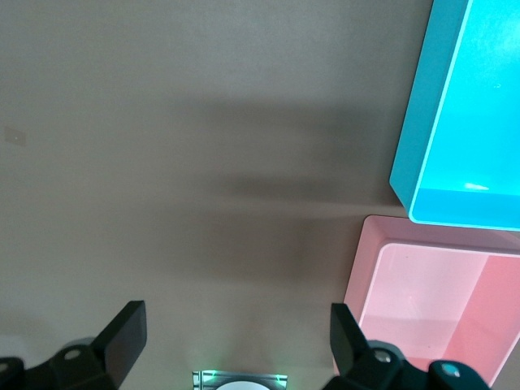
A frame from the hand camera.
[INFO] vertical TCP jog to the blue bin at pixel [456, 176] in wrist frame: Up by 5.3cm
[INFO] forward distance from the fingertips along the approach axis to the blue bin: 30.9cm
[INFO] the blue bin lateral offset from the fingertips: Right by 30.4cm
